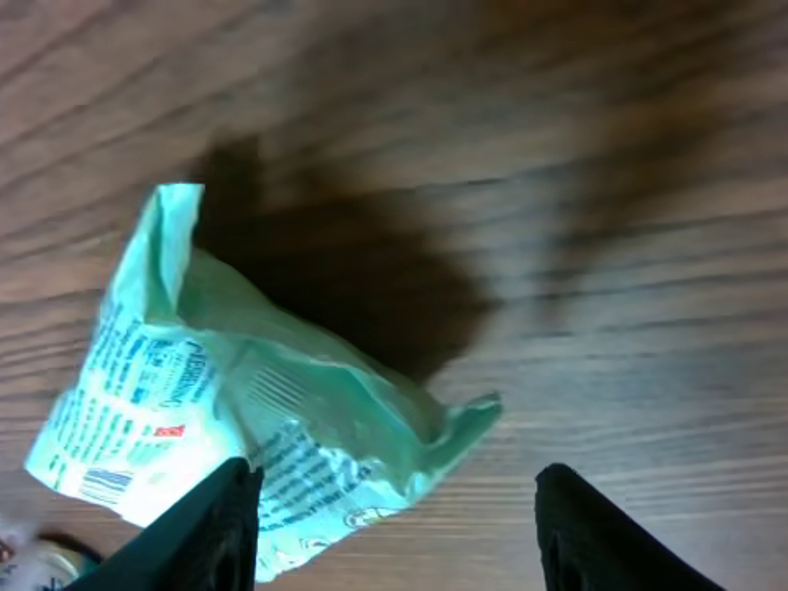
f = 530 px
To bring the tool in line with the green packet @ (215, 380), nudge it left.
To point straight at the green packet, the robot's hand shifts in its camera picture up.
